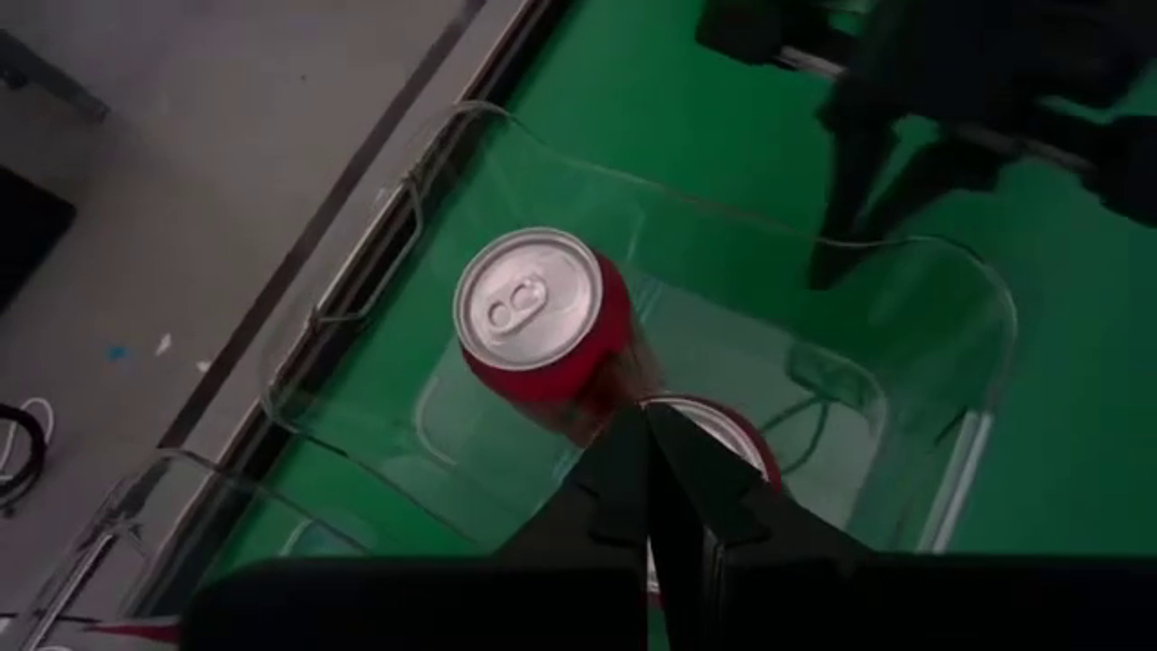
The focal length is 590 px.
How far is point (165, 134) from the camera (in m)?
1.92
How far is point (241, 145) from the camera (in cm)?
179.8
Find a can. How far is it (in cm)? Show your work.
Pixel: (555, 353)
Edges: (487, 384), (622, 279)
Span in the image = √((622 − 487)² + (384 − 279)²) = 171 px
True span ≈ 5.7 cm
Distance = focal length × true span / span in the image = 590 × 5.7 / 171 = 19.7 cm
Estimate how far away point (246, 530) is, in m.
0.34
